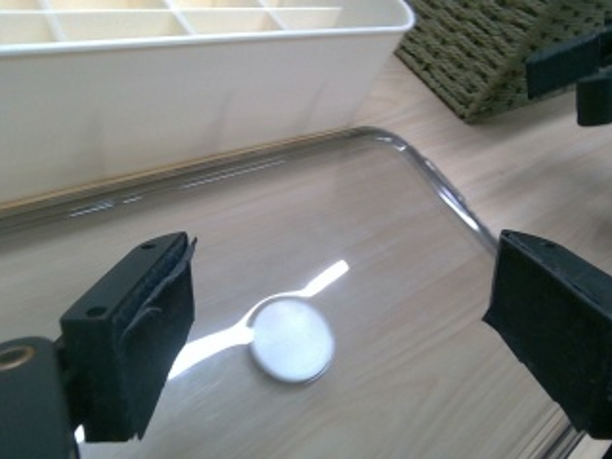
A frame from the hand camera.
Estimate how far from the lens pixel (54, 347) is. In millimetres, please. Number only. 64
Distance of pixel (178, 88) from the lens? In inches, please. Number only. 6.7
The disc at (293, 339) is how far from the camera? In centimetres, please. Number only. 17.6
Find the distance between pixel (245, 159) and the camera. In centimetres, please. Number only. 23.2
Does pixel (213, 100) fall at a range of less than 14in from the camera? yes
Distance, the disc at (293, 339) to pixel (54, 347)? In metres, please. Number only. 0.120
